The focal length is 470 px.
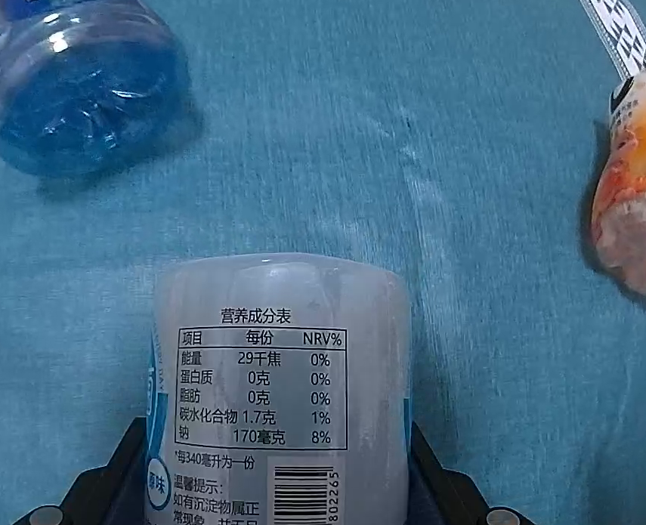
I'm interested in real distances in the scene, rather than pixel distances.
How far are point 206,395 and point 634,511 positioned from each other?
7.82 inches

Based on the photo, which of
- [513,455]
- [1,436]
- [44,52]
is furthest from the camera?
[513,455]

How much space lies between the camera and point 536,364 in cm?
16.1

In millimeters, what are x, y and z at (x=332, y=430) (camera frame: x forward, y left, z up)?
(77, -2, -29)

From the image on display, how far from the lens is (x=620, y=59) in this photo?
234mm

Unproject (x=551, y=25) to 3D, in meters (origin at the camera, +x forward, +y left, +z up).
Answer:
(0.226, -0.137, 0.142)

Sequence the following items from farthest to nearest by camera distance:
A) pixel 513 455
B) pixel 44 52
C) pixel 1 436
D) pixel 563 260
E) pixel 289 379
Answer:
pixel 563 260 > pixel 513 455 > pixel 1 436 > pixel 44 52 > pixel 289 379

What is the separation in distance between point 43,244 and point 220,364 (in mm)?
104

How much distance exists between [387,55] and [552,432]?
0.168 m

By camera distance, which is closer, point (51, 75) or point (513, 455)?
point (51, 75)

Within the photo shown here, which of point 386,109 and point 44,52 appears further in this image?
point 386,109

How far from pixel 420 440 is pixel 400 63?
0.156 metres

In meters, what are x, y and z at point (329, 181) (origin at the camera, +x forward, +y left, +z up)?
(0.166, -0.002, 0.029)

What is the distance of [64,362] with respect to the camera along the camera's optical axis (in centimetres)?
13.1

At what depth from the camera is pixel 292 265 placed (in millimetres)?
84

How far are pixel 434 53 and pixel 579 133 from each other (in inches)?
3.20

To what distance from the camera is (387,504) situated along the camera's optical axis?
0.263 ft

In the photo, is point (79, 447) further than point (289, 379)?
Yes

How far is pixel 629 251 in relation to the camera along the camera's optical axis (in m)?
0.157

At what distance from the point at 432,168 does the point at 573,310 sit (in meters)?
0.081

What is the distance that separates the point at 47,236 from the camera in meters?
0.142

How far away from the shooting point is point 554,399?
15.9cm

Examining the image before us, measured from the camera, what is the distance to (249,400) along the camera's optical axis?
0.249ft
